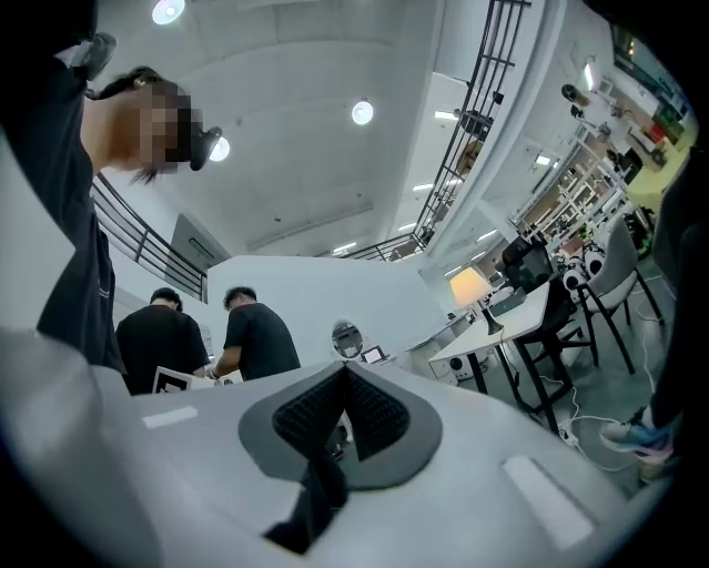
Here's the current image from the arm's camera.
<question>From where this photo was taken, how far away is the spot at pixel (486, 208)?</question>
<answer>It's 108.0 inches away.</answer>
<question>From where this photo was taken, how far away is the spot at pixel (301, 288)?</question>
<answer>It's 109.6 inches away.</answer>
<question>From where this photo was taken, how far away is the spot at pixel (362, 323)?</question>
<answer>It's 103.9 inches away.</answer>
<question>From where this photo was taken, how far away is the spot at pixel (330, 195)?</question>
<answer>It's 205.9 inches away.</answer>
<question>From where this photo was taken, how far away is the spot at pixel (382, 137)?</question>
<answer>It's 151.3 inches away.</answer>
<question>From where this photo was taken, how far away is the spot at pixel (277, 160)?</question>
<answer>It's 139.3 inches away.</answer>
